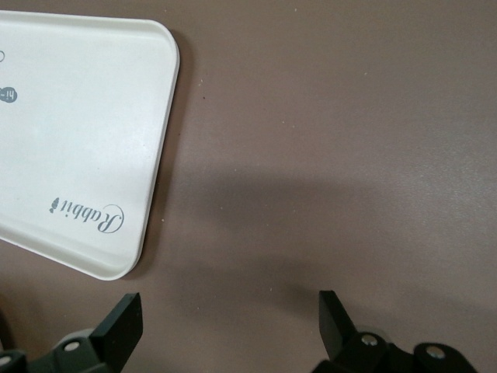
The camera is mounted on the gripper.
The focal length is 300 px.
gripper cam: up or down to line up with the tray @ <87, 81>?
up

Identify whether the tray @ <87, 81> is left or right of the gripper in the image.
left

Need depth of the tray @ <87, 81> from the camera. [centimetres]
27.8 cm

